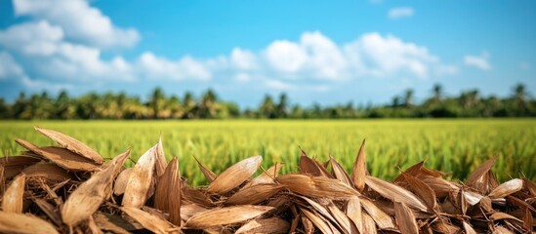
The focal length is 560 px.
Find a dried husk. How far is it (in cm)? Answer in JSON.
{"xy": [226, 215], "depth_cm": 88.7}
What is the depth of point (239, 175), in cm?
98.7
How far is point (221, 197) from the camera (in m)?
0.993
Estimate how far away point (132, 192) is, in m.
0.887
